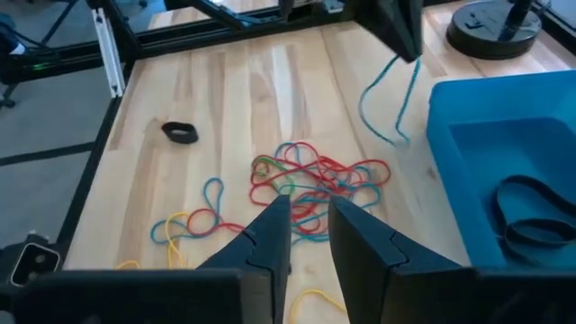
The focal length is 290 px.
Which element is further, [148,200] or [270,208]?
[148,200]

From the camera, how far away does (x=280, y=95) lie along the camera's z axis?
1.527 ft

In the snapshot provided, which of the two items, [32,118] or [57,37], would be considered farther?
[57,37]

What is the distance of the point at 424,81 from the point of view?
444mm

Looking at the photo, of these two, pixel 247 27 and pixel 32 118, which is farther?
pixel 32 118

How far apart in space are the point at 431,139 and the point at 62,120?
7.181ft

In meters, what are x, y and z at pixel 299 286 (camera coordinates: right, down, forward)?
(0.013, 0.126, 0.292)

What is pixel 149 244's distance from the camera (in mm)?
340

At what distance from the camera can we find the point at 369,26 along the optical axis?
27.0cm

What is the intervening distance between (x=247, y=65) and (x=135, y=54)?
0.240 m

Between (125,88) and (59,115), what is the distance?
1776 millimetres

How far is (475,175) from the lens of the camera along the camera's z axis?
33.8 centimetres

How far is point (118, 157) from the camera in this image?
0.431m

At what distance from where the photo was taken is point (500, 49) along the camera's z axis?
439mm

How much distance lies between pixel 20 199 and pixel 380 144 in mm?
1863

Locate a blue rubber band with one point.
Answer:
(365, 106)

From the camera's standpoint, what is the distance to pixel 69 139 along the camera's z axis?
5.616 ft

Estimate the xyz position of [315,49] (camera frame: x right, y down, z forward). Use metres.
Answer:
(0.052, -0.202, 0.531)
